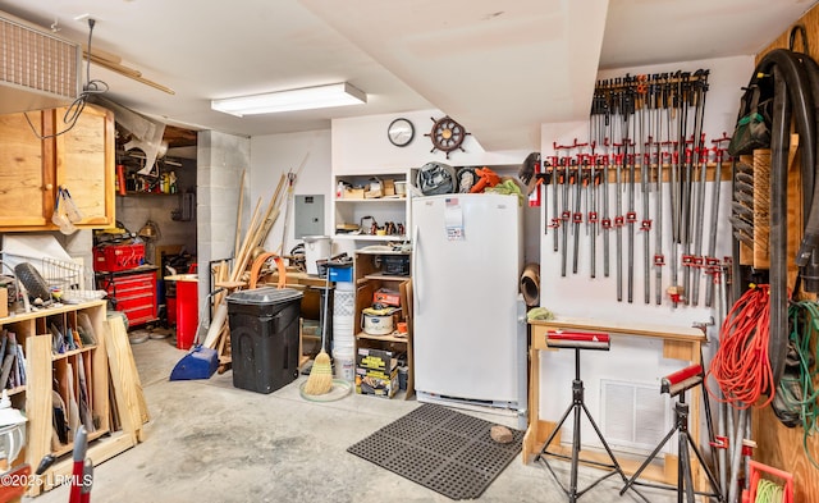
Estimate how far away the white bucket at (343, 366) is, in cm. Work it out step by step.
Edges: (343, 347), (344, 380)
True span ≈ 30.9 cm
Apparent span = √((344 - 343)² + (380 - 347)²) = 33 px
Focal length ≈ 460 px
Depth = focal length · true span / apparent span = 460 · 30.9 / 33 = 430.7 cm
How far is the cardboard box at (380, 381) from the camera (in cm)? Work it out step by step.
Edges: (355, 381), (399, 383)
True span ≈ 38.0 cm
Apparent span = √((399 - 355)² + (383 - 381)²) = 44 px
Depth = focal length · true span / apparent span = 460 · 38.0 / 44 = 397.3 cm
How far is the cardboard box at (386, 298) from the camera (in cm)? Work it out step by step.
Edges: (372, 298), (400, 298)
True span ≈ 25.1 cm
Apparent span = 400 - 372 = 28 px
Depth = focal length · true span / apparent span = 460 · 25.1 / 28 = 412.4 cm
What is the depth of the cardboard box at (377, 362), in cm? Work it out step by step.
Edges: (356, 357), (397, 363)
True span ≈ 36.1 cm
Apparent span = √((397 - 356)² + (363 - 357)²) = 41 px
Depth = focal length · true span / apparent span = 460 · 36.1 / 41 = 405.0 cm
